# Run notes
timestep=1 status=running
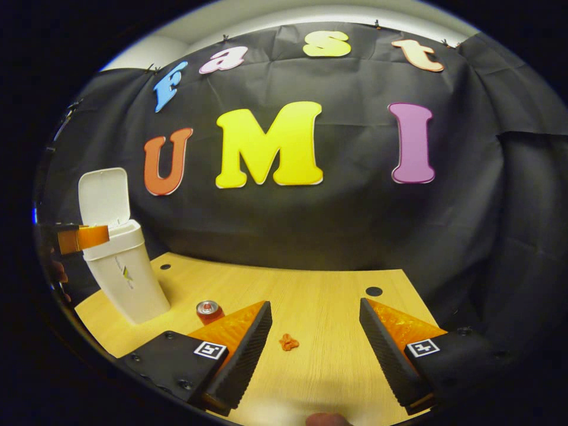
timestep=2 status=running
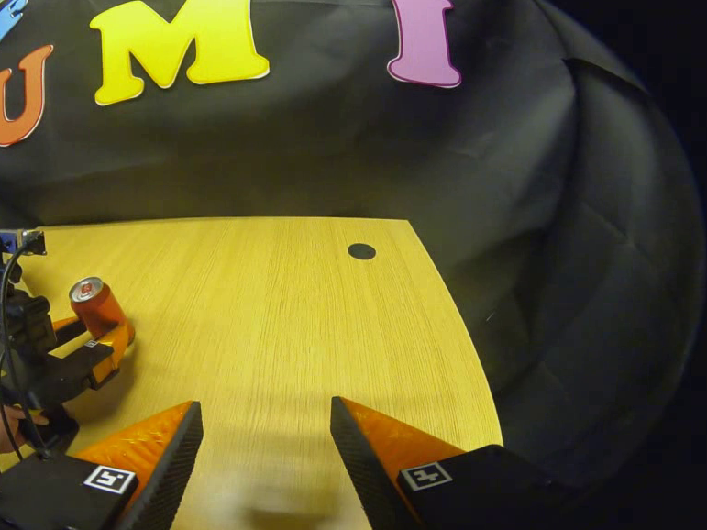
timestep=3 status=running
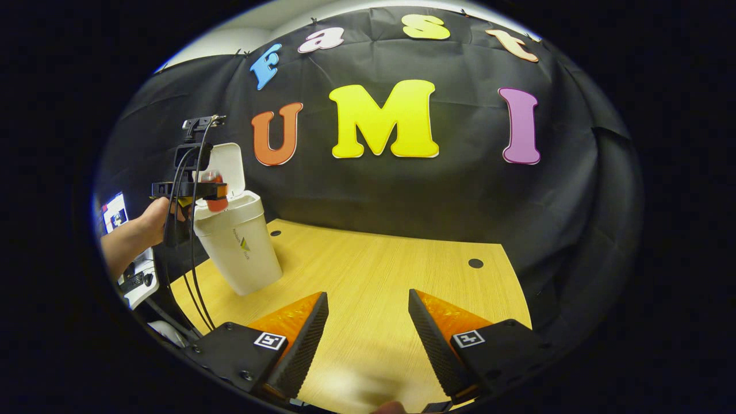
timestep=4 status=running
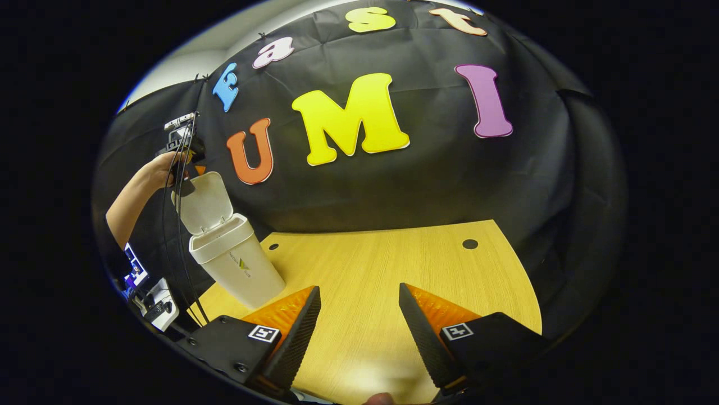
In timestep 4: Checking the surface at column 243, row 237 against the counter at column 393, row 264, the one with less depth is the surface at column 243, row 237.
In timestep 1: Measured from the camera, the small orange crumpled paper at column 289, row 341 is 0.329 m away.
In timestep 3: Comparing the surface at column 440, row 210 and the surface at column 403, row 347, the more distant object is the surface at column 440, row 210.
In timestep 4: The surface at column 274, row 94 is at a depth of 0.502 m.
